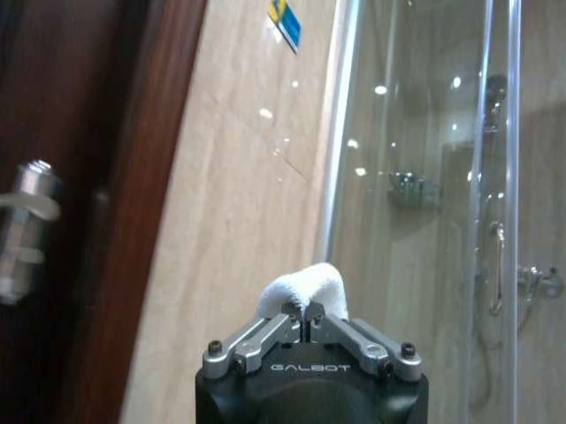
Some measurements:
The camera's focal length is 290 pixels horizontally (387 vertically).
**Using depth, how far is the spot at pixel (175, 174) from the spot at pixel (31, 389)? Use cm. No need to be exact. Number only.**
28

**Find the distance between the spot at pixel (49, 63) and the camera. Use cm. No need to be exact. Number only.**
40

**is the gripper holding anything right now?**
yes, it's pinching a piece of white, fluffy cloth.

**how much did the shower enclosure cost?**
i can't tell the price of the shower from a photo.

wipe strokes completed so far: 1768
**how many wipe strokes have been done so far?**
1768 wipe strokes

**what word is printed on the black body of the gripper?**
galbot

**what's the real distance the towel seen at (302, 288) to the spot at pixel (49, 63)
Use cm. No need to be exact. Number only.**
45

